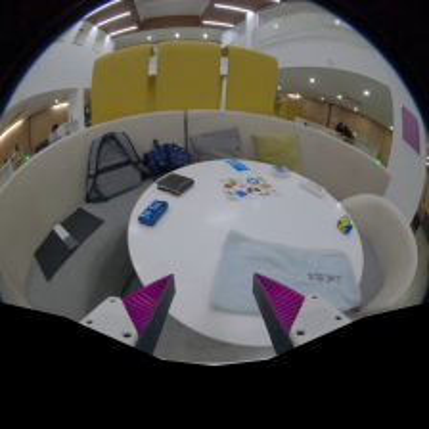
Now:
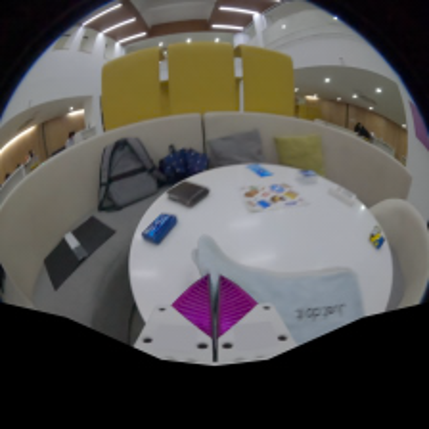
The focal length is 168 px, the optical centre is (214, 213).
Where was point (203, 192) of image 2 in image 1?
[189, 183]
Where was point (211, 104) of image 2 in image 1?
[195, 101]
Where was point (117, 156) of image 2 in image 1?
[105, 149]
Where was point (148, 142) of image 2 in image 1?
[133, 136]
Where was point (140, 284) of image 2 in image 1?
[140, 259]
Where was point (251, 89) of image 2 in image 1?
[234, 88]
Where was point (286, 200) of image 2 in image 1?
[260, 191]
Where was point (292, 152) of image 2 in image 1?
[268, 149]
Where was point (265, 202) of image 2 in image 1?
[242, 192]
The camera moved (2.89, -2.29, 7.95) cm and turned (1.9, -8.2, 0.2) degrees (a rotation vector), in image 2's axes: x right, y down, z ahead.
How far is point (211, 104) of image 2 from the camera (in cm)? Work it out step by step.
Match in image 1: (195, 101)
Lens distortion: too large to triangulate
Estimated depth ≈ 117.5 cm
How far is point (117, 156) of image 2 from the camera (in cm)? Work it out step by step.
Match in image 1: (105, 149)
Lens distortion: too large to triangulate
Estimated depth ≈ 91.3 cm
